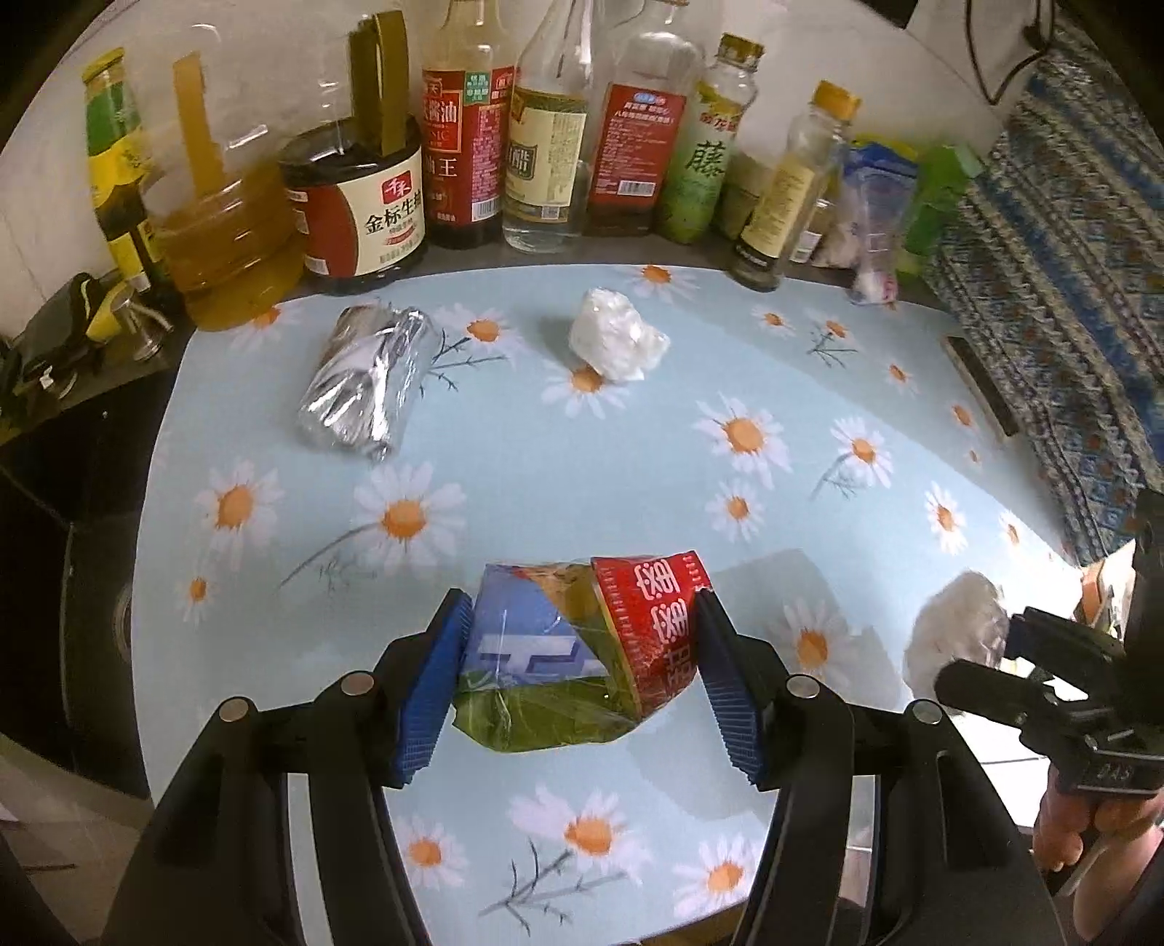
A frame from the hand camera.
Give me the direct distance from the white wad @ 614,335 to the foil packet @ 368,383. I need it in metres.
0.130
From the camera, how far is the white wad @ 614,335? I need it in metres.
0.235
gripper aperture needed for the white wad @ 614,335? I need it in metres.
0.054
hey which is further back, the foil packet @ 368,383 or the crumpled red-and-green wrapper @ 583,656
foil packet
